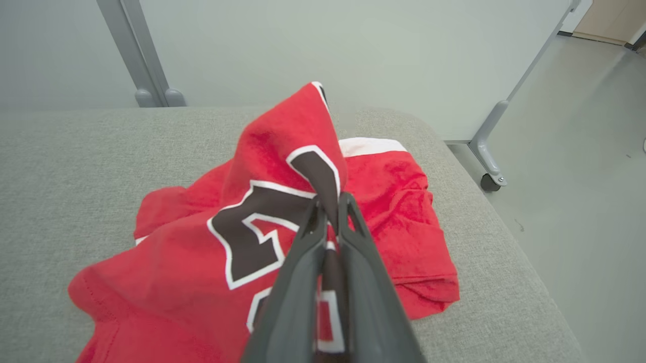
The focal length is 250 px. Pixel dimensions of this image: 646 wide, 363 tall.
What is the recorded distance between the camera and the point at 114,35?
0.49m

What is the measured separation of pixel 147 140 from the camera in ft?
0.95

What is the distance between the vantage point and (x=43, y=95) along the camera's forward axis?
552 millimetres

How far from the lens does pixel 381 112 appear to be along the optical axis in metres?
0.42

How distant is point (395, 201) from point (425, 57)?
56.2 cm

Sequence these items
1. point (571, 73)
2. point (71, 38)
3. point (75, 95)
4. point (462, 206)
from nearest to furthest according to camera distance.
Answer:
point (462, 206), point (71, 38), point (75, 95), point (571, 73)

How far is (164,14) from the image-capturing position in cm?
48.3

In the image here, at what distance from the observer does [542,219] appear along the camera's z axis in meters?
0.90

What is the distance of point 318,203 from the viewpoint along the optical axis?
97 millimetres

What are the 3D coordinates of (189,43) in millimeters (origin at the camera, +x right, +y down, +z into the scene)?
(-284, -293, 530)

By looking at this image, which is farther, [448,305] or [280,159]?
[448,305]

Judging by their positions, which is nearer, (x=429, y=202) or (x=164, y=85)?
(x=429, y=202)

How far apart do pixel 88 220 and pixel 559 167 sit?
1.57 metres

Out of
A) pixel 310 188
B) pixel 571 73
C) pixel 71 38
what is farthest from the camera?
pixel 571 73

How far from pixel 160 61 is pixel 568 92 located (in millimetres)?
2306

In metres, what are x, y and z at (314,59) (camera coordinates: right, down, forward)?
(-0.015, -0.287, 0.594)

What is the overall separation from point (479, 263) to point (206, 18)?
0.62m

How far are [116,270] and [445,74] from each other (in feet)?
2.56

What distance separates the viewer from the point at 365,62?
618 millimetres

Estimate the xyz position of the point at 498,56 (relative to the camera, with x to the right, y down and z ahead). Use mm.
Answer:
(476, -329, 650)

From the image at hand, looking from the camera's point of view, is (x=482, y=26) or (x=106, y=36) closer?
(x=106, y=36)

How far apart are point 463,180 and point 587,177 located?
4.091 feet

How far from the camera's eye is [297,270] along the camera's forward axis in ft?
0.22
